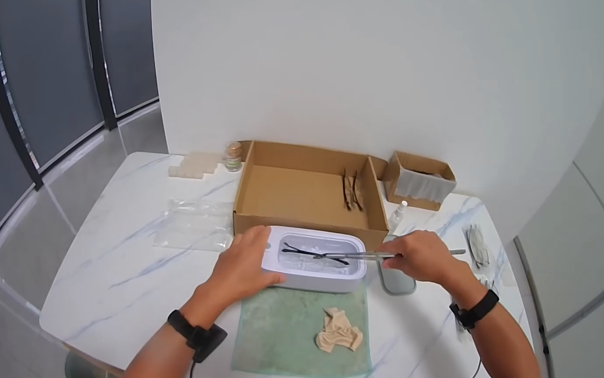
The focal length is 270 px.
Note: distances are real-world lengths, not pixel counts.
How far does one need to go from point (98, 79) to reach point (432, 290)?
2.724 meters

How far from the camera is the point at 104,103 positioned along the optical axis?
6.477ft

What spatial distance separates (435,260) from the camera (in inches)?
14.48

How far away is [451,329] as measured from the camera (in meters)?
0.469

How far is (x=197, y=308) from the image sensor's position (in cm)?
33.8

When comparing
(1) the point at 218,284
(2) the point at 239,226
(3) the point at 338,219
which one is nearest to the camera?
(1) the point at 218,284

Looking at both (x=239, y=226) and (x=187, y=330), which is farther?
(x=239, y=226)

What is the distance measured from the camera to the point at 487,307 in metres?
0.293

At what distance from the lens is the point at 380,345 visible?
0.437 metres

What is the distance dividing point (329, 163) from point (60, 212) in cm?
190.5

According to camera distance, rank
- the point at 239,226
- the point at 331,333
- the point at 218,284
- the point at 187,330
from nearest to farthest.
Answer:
1. the point at 187,330
2. the point at 218,284
3. the point at 331,333
4. the point at 239,226

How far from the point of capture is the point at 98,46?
5.219ft

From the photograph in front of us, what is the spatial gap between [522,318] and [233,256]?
0.749 m

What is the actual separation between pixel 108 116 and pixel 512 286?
10.030 feet

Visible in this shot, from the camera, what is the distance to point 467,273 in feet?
1.119

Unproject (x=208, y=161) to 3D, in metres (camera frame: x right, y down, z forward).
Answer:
(-0.265, -0.080, 0.739)

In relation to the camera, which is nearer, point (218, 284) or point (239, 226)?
point (218, 284)

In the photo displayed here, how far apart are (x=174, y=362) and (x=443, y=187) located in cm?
72.1

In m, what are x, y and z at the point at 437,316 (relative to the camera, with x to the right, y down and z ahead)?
(0.303, 0.276, 0.495)

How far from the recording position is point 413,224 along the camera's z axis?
678 millimetres

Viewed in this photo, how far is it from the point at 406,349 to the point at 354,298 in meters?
0.154

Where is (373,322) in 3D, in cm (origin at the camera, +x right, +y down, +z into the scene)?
(14.3, 26.1, 47.4)

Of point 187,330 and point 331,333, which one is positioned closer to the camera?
point 187,330
